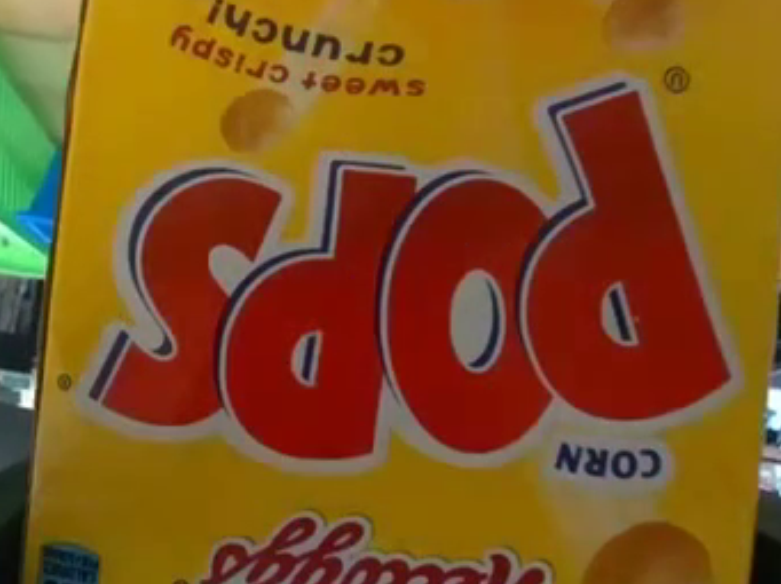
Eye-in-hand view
How far would my fingertips travel in a straight line to get to the box at pixel (420,326)?
4.6 centimeters.
